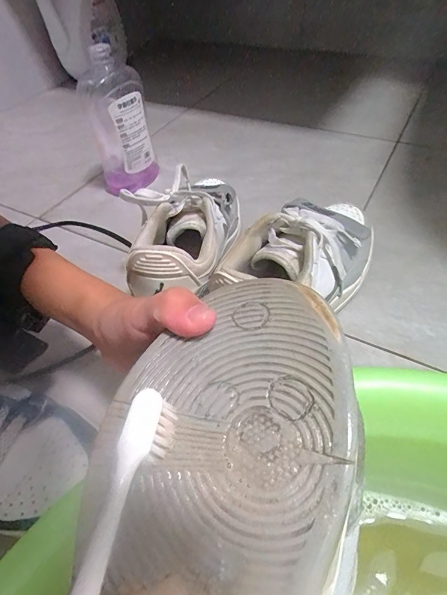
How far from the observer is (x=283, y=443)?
119 mm

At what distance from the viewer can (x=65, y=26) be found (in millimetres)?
748

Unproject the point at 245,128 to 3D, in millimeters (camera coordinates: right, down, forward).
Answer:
(41, -304, 632)

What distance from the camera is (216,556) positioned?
4.30 inches

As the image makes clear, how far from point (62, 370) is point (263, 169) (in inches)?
16.12

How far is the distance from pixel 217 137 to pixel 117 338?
54.0 centimetres

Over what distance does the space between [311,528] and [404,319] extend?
0.943 ft

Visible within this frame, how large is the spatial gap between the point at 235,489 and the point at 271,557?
2.1cm

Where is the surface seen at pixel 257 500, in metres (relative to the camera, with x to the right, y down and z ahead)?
(0.011, 0.065, 0.113)

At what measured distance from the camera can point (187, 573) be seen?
0.109 metres

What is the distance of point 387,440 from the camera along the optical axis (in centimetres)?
17.2

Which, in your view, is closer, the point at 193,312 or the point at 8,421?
the point at 193,312

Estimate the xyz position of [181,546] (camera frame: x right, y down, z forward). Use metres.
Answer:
(-0.013, 0.080, 0.112)

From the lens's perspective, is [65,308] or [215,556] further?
[65,308]

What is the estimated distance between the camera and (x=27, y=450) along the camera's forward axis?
0.773 feet

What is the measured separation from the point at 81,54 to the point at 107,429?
913 mm

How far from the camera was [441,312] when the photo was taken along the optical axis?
1.151 ft

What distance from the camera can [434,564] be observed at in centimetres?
18.1

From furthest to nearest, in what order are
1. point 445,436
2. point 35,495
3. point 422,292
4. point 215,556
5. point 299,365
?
point 422,292
point 35,495
point 445,436
point 299,365
point 215,556

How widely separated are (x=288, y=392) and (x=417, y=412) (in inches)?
3.23

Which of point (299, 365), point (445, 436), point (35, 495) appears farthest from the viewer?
point (35, 495)

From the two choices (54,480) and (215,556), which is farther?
(54,480)

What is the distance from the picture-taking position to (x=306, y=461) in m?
0.115
